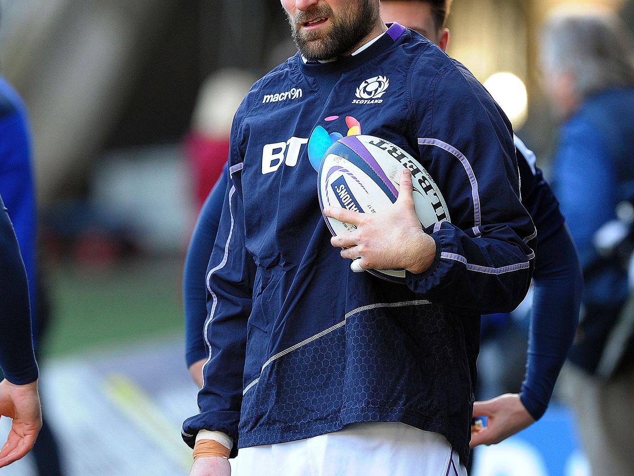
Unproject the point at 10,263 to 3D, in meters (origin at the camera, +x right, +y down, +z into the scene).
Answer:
(-0.67, 0.05, 4.70)

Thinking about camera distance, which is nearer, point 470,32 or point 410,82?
point 410,82

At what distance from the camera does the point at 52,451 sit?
8.80 m

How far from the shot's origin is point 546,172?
11.9m

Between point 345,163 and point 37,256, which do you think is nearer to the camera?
point 345,163

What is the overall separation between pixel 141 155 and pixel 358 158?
28.9 m

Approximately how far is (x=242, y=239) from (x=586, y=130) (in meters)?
2.98

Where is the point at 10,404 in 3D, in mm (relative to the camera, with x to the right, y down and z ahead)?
(-702, 380, 4902)

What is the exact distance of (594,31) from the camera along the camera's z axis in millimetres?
7934

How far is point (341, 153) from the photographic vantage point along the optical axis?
4.14 metres

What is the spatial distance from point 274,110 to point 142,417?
282 inches

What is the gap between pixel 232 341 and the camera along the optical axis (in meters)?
4.75

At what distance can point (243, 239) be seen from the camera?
15.8 ft

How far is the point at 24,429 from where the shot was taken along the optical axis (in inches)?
193

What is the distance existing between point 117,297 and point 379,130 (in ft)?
62.8

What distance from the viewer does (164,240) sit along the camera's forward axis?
106 ft

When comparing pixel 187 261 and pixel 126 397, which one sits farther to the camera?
pixel 126 397

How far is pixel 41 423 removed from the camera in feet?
16.0

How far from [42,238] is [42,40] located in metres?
3.13

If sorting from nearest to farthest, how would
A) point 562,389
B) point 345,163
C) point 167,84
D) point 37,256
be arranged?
point 345,163
point 37,256
point 562,389
point 167,84

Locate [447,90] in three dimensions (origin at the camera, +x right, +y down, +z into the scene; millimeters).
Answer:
(265, -300, 4341)

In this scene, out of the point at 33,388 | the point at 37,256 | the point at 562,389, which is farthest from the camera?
the point at 562,389

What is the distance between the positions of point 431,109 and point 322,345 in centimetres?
53
